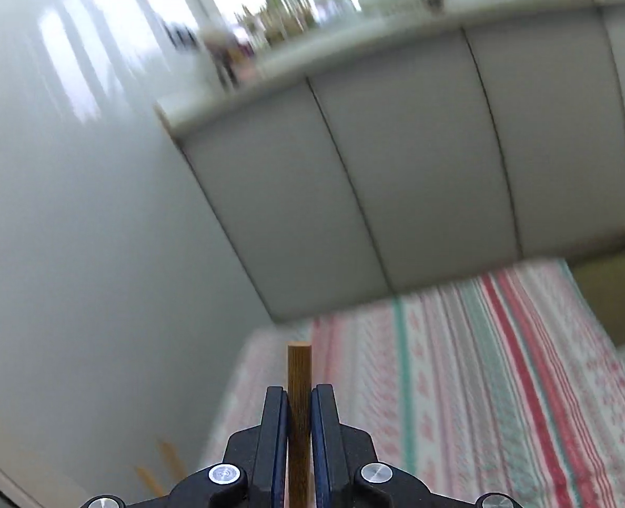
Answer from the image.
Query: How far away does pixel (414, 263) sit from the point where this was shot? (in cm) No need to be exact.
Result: about 107 cm
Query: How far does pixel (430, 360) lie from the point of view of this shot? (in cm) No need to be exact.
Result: about 51 cm
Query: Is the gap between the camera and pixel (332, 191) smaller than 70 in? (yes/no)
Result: yes
